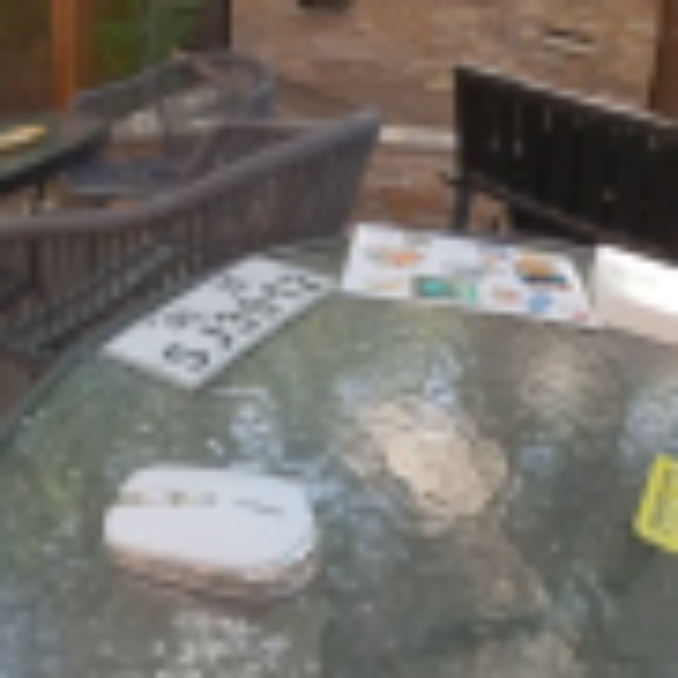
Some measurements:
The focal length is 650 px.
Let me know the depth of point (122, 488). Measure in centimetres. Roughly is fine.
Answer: 31
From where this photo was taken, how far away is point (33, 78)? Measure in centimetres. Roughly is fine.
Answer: 390
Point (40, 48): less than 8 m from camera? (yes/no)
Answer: Yes.
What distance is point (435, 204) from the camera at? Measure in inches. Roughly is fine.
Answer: 95
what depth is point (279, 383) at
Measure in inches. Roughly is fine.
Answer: 16
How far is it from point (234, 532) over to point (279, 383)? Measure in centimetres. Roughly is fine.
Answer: 15
